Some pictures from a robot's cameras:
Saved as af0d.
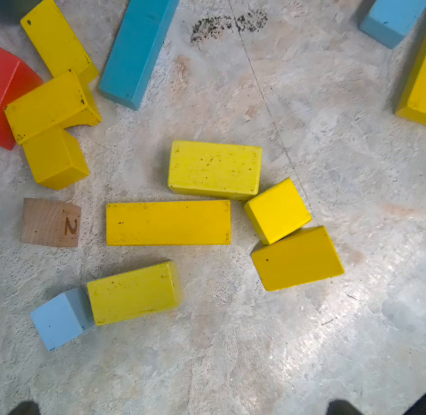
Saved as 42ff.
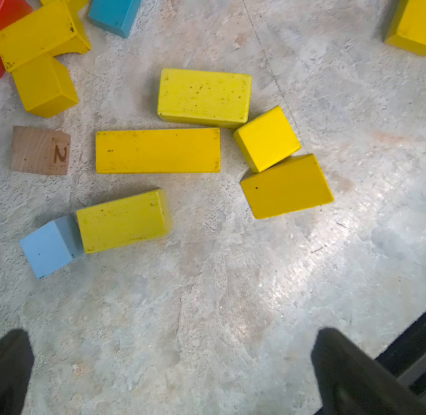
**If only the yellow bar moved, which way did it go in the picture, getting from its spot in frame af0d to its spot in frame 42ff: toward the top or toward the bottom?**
toward the top

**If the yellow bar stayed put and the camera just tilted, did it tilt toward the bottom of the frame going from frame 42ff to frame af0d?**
no

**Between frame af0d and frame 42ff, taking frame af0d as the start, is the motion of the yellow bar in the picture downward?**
no

